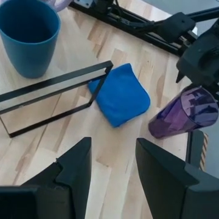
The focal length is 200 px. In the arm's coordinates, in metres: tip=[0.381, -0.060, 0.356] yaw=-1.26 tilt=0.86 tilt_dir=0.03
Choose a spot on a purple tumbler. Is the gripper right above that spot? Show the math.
Purple tumbler: pixel (185, 114)
Going straight down, the gripper lands at: (50, 193)
Gap right in the picture ~ 0.234 m
Gap up in the picture ~ 0.139 m
Picture right, in the arm's axes = (cos(yaw), sin(yaw)) = (cos(-1.26), sin(-1.26)) = (0.306, -0.952)
Picture up, in the arm's axes = (-sin(yaw), cos(yaw)) = (0.952, 0.306)
Move = gap right * picture right + gap up * picture up = 0.234 * (0.306, -0.952) + 0.139 * (0.952, 0.306) = (0.204, -0.180) m
Target = tip + move = (0.381, -0.060) + (0.204, -0.180) = (0.585, -0.240) m
Length of the move = sqrt(0.204**2 + (-0.180)**2) = 0.272 m
Lined up (within 0.02 m)? 0.272 >= 0.02, so no
